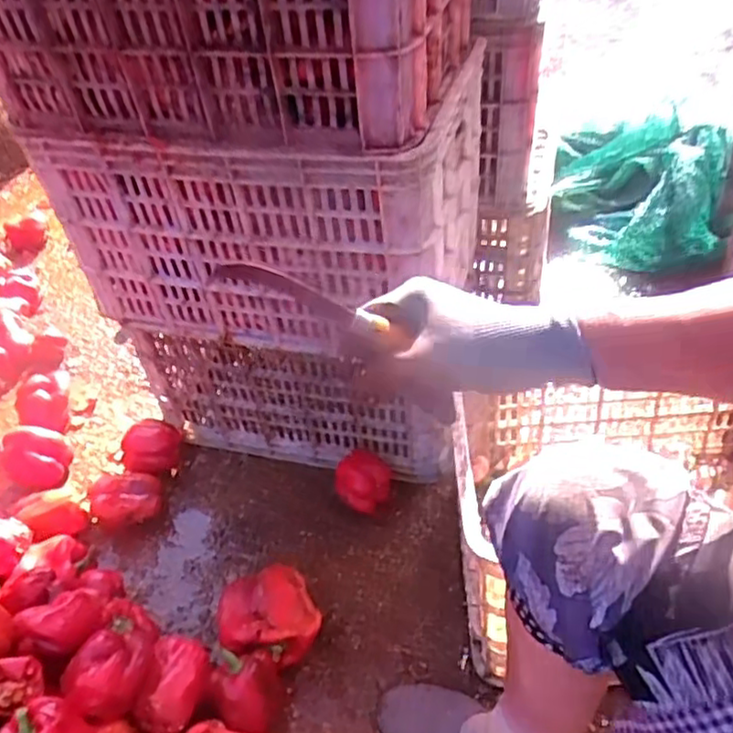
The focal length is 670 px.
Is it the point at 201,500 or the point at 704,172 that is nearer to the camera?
the point at 201,500

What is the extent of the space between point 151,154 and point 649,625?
25.43 inches

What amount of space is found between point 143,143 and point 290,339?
0.972 ft

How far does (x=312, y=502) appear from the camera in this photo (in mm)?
1062

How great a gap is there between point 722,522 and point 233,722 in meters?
0.610

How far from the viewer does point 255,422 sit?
3.686ft

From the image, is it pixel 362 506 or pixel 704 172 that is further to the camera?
pixel 704 172

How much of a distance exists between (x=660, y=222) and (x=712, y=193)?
0.110 m

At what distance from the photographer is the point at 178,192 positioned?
2.486 feet

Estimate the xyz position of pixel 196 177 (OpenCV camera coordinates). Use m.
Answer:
(-0.188, -0.208, 0.740)

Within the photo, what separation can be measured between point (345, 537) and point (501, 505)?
554 mm

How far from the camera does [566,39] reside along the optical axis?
1873mm

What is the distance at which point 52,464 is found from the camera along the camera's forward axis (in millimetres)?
1126

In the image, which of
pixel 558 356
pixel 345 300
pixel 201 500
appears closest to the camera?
pixel 558 356

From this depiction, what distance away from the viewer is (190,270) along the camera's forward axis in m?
0.846

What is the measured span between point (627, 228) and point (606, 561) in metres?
1.146

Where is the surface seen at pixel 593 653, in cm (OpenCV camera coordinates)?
(15.2, 19.2, 44.8)

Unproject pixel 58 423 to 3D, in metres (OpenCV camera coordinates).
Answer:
(-0.560, 0.104, 1.220)

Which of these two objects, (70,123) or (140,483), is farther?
(140,483)

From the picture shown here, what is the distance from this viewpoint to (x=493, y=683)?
32.59 inches

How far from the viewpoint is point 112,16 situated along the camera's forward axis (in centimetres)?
63.5

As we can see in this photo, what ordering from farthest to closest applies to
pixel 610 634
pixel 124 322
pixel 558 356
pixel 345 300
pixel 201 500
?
pixel 201 500
pixel 124 322
pixel 345 300
pixel 610 634
pixel 558 356

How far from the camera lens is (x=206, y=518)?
1.076m
